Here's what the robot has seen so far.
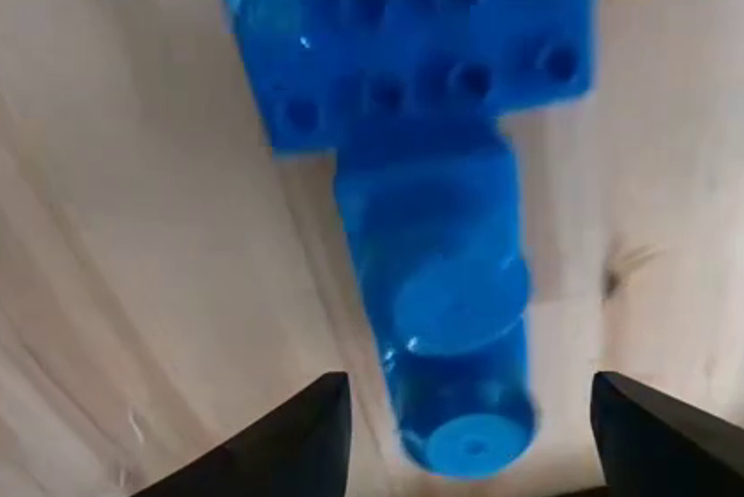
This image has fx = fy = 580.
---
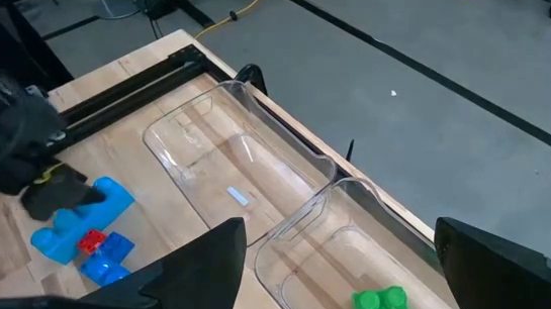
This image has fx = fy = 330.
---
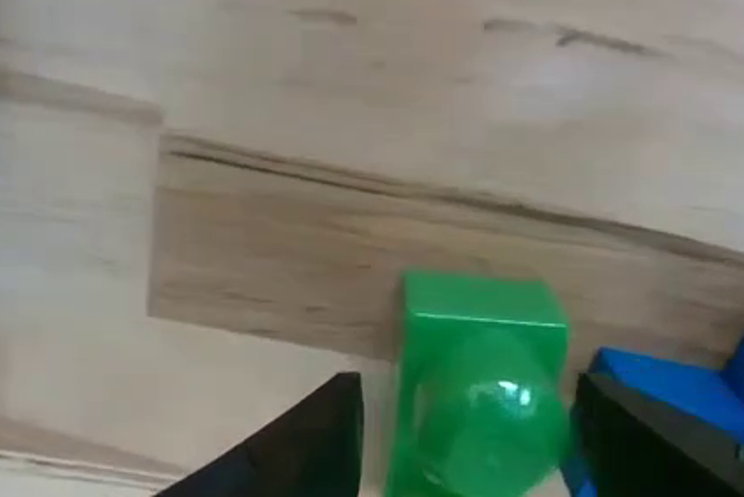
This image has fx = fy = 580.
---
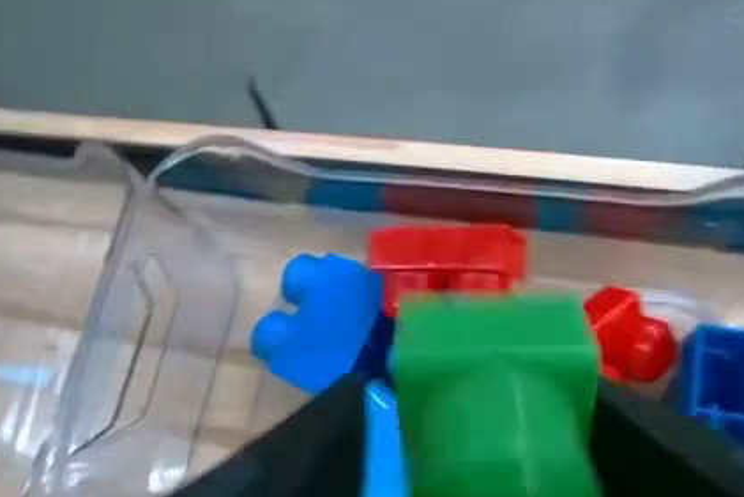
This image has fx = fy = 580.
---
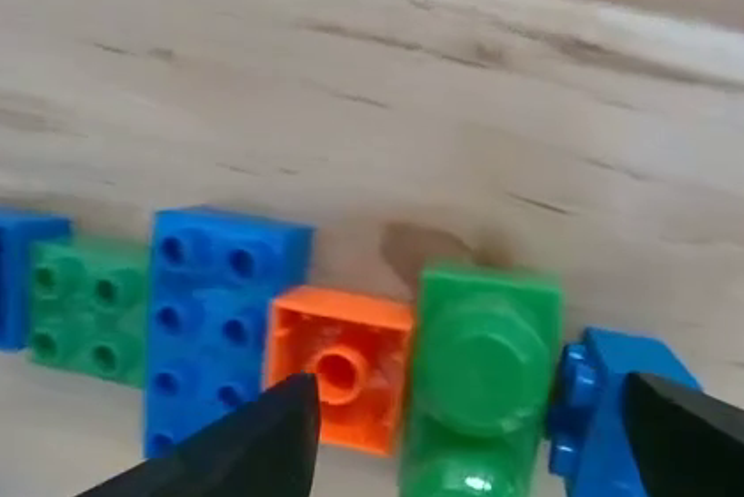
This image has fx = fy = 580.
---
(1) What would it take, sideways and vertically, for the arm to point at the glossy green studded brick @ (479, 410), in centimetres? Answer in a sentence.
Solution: Jog 0.1 centimetres right and 0.7 centimetres down.
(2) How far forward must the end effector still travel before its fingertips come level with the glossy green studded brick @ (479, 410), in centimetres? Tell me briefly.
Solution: Something like 0.5 centimetres.
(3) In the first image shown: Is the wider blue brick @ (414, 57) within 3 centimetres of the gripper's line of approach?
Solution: No.
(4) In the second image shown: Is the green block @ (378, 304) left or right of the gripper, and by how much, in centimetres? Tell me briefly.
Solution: Should be 6.5 centimetres right.
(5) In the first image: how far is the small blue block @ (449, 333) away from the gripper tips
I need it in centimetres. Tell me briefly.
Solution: About 1.7 centimetres straight-line.
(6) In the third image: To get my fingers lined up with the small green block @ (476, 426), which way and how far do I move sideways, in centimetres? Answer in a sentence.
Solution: My estimate is 0.2 centimetres left.
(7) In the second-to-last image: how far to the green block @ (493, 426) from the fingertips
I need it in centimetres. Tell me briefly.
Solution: 3.0 centimetres from the fingertips.
